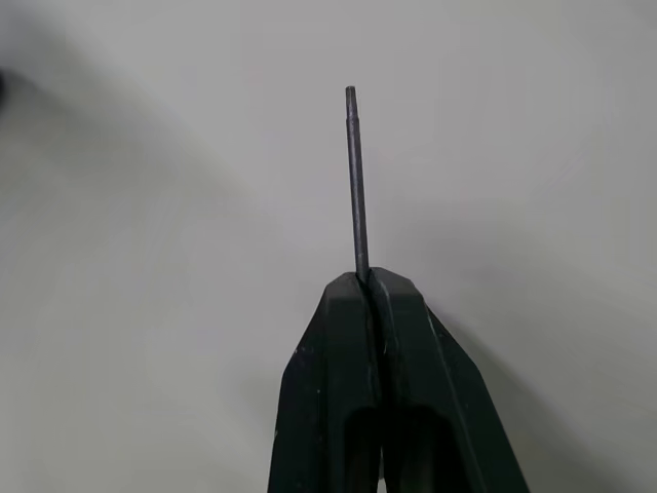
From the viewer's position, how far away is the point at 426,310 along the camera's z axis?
0.072 meters

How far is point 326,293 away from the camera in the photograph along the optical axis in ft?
0.267

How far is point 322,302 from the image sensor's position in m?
0.079

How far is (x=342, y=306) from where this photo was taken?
7.4 cm

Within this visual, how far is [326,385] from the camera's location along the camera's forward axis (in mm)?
62

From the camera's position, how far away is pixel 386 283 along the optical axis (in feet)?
0.267

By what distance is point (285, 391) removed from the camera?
6.3 centimetres

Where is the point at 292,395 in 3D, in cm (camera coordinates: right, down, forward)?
(-0.5, 2.3, 6.2)

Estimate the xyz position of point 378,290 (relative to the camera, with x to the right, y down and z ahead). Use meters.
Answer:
(0.011, 0.008, 0.082)

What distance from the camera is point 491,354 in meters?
0.119

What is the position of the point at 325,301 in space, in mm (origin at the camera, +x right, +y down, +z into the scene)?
(1, 10, 78)

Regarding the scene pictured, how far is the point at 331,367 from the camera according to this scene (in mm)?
64
